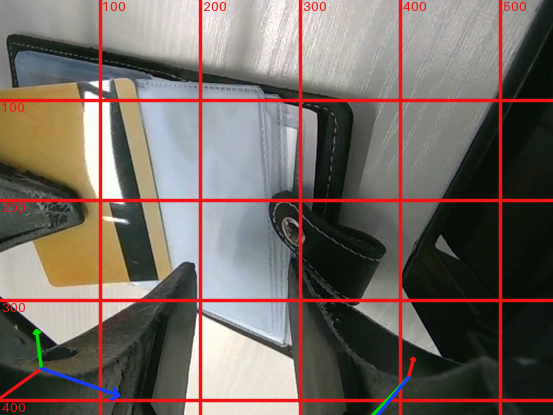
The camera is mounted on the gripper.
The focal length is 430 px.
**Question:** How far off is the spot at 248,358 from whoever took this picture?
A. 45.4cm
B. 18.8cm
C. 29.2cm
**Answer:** B

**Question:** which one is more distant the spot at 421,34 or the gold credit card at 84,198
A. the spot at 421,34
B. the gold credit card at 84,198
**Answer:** B

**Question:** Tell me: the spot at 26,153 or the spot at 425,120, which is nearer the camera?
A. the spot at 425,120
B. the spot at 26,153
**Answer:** A

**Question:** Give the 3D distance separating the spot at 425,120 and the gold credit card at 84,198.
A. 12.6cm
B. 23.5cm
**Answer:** A

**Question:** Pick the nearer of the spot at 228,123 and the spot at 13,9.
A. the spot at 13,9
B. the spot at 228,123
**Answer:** B

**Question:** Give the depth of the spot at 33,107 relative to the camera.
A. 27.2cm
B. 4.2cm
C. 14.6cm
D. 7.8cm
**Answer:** C

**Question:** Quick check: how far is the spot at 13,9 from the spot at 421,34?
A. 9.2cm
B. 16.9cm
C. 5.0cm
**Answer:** B

